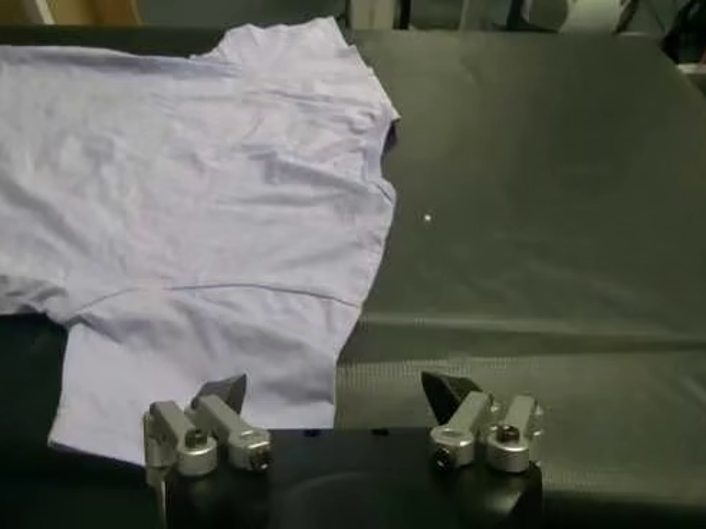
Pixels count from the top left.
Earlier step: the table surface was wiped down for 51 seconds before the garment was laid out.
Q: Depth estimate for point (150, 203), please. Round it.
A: Close to 15 in.
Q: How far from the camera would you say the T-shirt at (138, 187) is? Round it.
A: The camera is 16 in from the T-shirt at (138, 187).
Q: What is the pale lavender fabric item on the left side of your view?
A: It is a short-sleeved T-shirt.
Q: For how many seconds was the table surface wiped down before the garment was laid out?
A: The table surface was wiped down for 51 seconds.
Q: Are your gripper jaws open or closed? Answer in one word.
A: Open
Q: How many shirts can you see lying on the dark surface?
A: There is one shirt.
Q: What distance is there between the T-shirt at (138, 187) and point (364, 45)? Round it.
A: roughly 13 in
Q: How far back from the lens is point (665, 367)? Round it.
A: Somewhere near 11 in.
